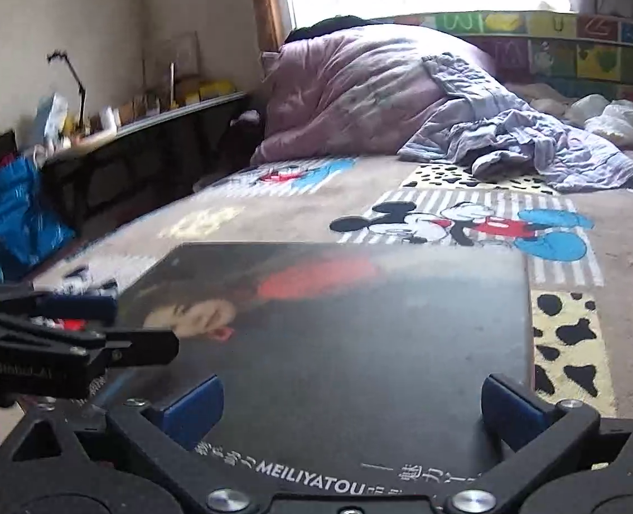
What distance separates point (512, 32) from the camera in cm? -> 119.1 cm
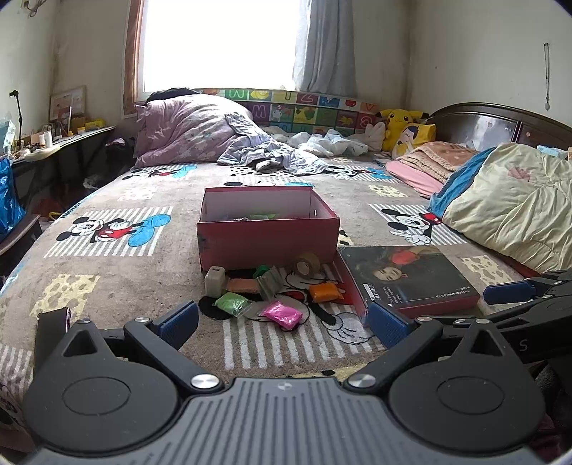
What distance separates point (97, 346) from the camera in cm? -> 6.6 cm
